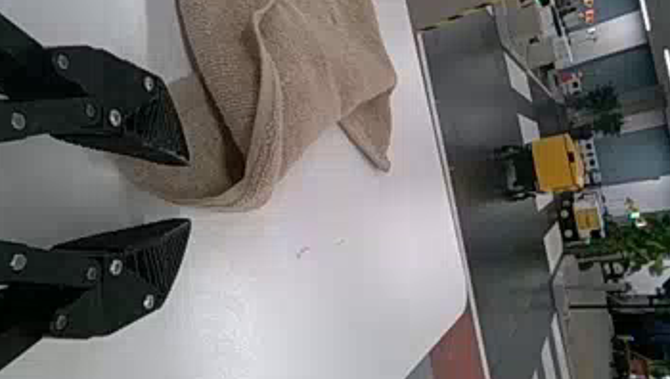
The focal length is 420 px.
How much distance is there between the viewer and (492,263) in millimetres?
3709

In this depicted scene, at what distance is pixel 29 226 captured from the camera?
0.176 meters

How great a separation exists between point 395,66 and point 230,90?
0.293 meters

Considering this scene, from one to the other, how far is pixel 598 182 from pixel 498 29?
30.832 ft

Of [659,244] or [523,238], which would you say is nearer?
[523,238]

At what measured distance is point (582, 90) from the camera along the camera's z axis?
1299.1 cm

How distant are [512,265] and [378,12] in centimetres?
428.6

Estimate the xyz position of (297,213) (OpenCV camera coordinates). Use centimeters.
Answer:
(-2.7, 1.7, 30.3)

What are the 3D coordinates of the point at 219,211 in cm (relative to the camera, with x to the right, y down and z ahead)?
(-6.8, 1.3, 24.2)

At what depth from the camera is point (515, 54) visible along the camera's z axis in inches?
272.37

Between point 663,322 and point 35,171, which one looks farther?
point 663,322

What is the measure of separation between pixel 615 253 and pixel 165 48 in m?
8.975

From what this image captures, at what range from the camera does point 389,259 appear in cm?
39.8

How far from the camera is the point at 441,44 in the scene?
3.625 m

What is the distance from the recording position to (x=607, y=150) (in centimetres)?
1302.1

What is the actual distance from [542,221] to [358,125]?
676.2cm

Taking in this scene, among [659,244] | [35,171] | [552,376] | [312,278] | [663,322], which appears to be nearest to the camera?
[35,171]

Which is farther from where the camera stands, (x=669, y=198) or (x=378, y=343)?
(x=669, y=198)

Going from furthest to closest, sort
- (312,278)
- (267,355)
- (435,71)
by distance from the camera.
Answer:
(435,71) → (312,278) → (267,355)

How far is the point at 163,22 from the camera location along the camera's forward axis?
0.249 m

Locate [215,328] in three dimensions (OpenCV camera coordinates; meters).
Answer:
(-0.066, 0.077, 0.229)

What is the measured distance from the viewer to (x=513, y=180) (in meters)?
4.768

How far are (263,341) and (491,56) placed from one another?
19.204 ft
